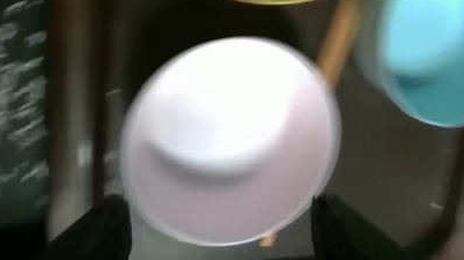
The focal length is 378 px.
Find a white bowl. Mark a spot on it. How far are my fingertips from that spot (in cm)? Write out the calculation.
Where the fingertips would meet: pixel (214, 213), depth ≈ 9.5 cm
White bowl: pixel (227, 137), depth ≈ 24.9 cm
Forward = object depth - fingertip depth = 24.9 - 9.5 = 15.4 cm
Right of the fingertips ≈ 0.7 cm
Down from the fingertips ≈ 0.4 cm
Total distance = √(forward² + right² + down²) = √(15.4² + 0.7² + 0.4²) = 15.4 cm
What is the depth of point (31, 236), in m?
0.230
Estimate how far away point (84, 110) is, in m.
0.224
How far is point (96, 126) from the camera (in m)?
0.227
